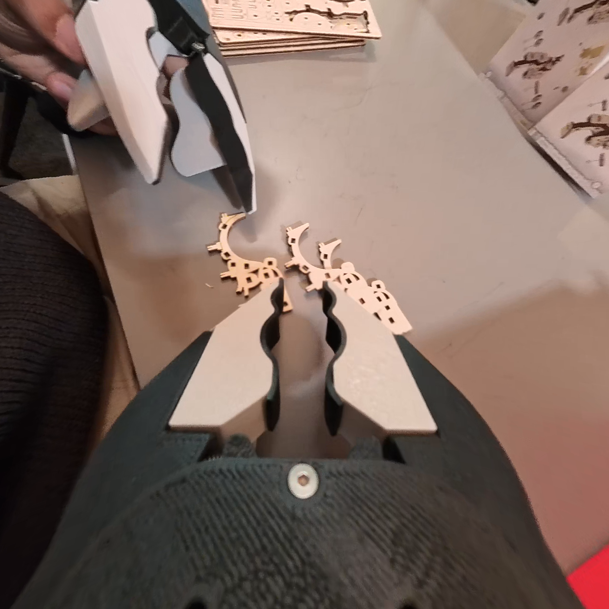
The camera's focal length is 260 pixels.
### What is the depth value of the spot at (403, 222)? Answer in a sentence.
The camera's distance to the spot at (403, 222) comes out to 8.0 inches.

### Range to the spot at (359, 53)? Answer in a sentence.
Along the camera's viewing axis, the spot at (359, 53) is 10.6 inches out.

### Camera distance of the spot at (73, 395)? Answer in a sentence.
From the lens, the spot at (73, 395) is about 6.9 inches away.

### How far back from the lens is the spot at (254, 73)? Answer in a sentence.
From where the picture was taken, the spot at (254, 73) is about 9.4 inches away.

